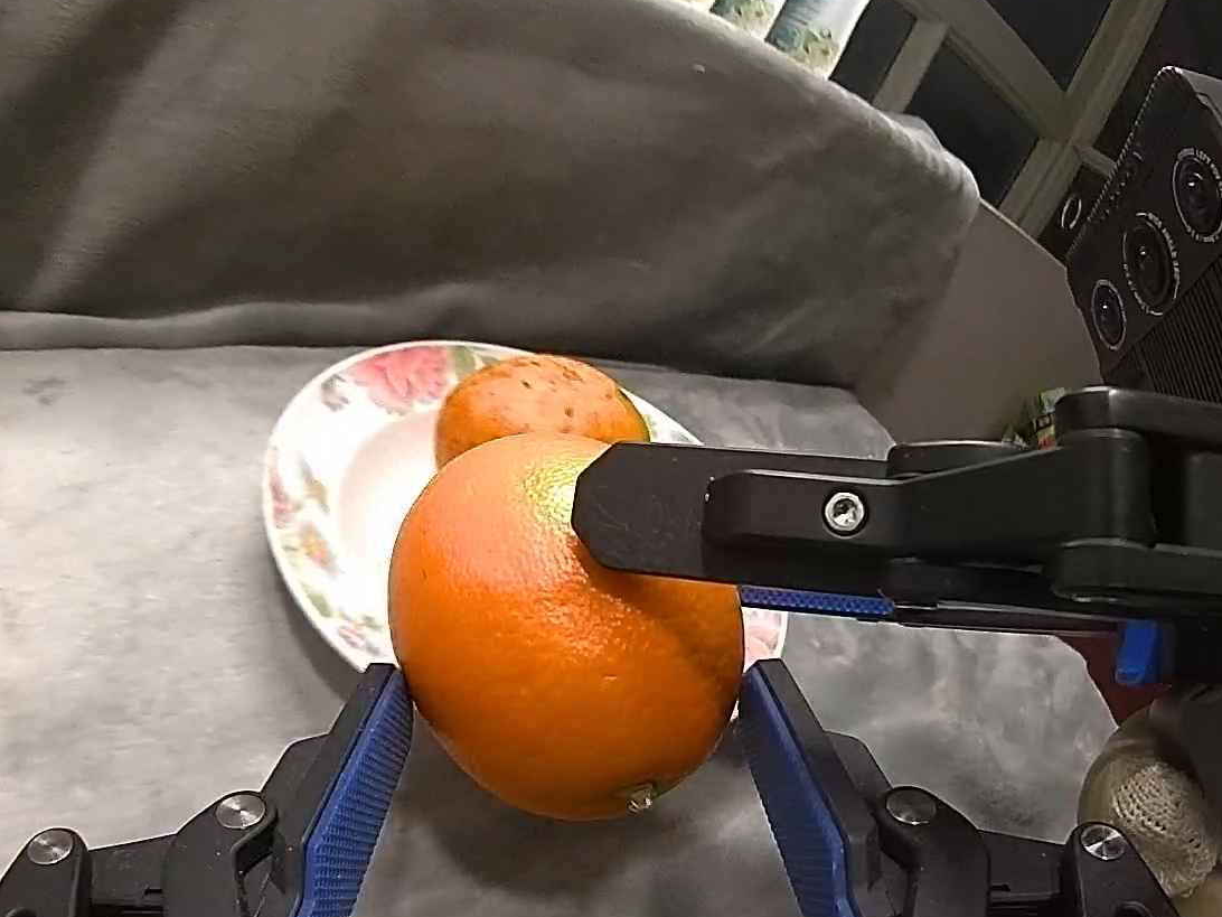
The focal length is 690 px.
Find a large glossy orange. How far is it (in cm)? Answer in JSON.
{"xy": [580, 689], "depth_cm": 9.8}
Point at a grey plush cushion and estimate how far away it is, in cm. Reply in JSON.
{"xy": [20, 552], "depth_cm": 15.8}
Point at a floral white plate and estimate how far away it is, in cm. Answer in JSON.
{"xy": [350, 451], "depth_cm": 22.2}
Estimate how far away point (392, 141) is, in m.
0.240
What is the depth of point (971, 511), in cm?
6.7
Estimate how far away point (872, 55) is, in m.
1.134
